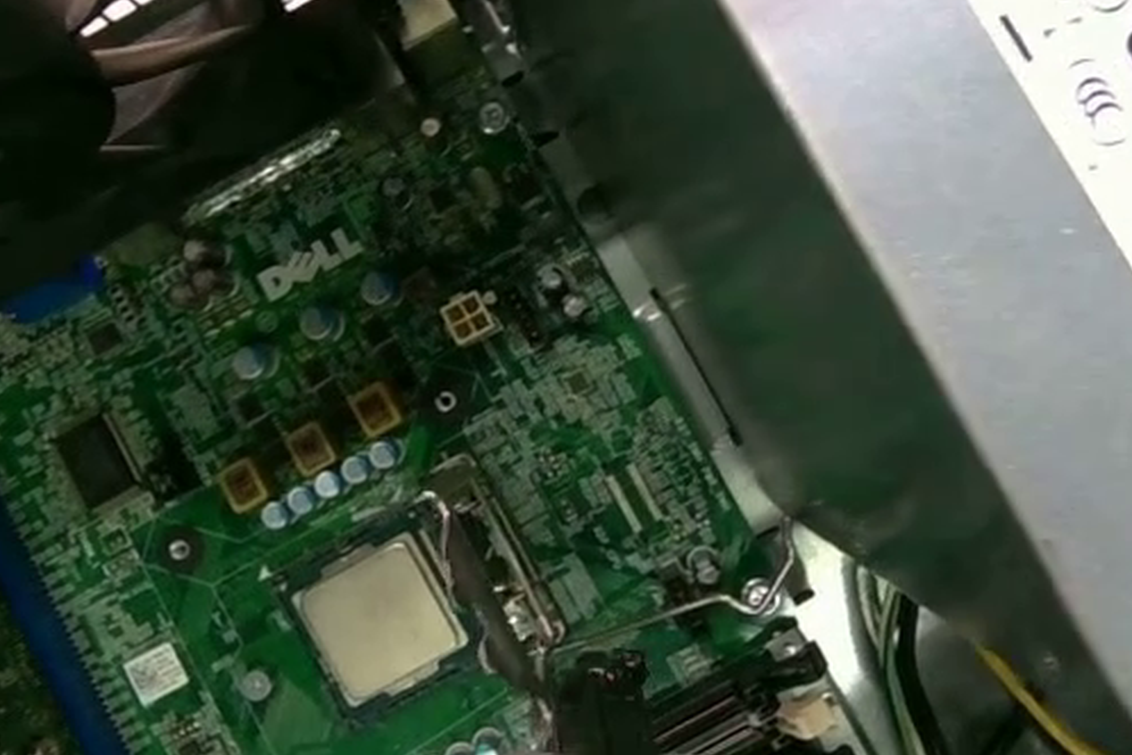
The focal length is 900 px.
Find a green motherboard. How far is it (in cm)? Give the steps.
Position in the image: (378, 346)
Opposite edges: (74, 639), (631, 314)
Apparent size = √((631 - 74)² + (639 - 314)²) = 645 px
Real size ≈ 15.9 cm
Distance = focal length · real size / apparent size = 900 · 15.9 / 645 = 22.2 cm
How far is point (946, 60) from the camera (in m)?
0.078
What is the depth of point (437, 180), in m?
0.223
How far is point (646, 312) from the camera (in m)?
0.225
